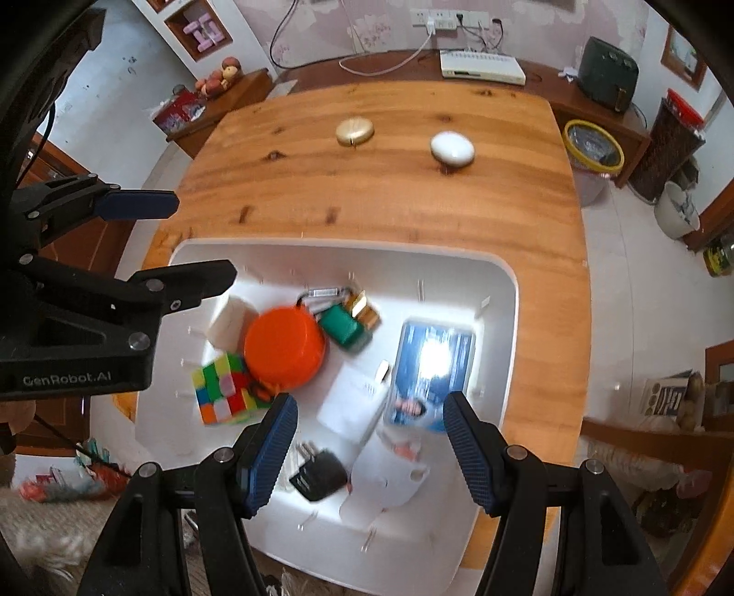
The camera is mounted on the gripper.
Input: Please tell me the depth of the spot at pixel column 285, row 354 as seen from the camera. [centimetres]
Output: roughly 22 cm
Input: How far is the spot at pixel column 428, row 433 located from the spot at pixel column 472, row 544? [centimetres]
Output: roughly 12 cm
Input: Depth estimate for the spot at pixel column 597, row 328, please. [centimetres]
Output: roughly 76 cm
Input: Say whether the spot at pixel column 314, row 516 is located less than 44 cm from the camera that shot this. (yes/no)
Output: yes
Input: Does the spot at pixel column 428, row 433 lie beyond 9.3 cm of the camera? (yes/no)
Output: yes
